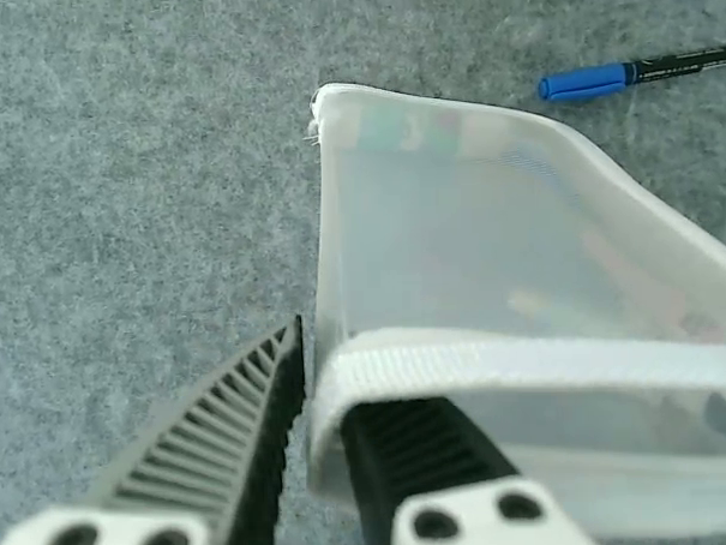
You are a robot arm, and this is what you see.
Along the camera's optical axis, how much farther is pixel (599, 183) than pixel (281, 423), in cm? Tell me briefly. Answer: By about 14.1 cm.
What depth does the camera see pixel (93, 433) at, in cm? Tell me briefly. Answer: Pixel (93, 433) sits about 27.2 cm away.
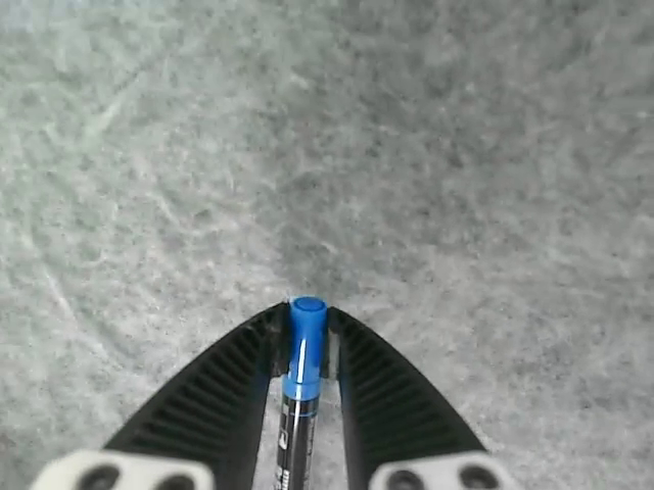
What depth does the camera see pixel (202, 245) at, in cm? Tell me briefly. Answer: Pixel (202, 245) sits about 12.7 cm away.
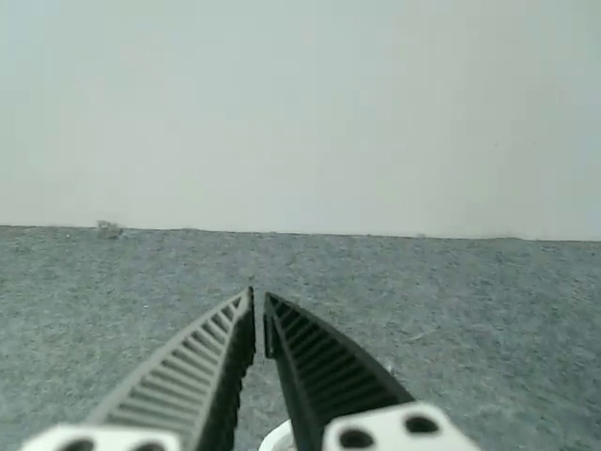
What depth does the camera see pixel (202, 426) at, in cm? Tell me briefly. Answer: Pixel (202, 426) sits about 7.8 cm away.
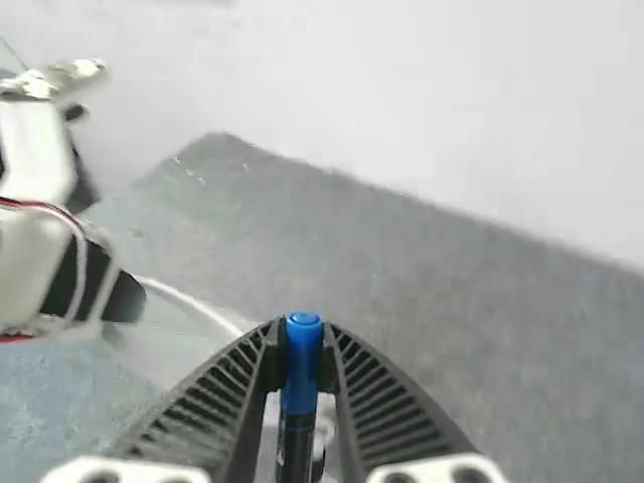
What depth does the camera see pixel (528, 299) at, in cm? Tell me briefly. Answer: Pixel (528, 299) sits about 39.9 cm away.
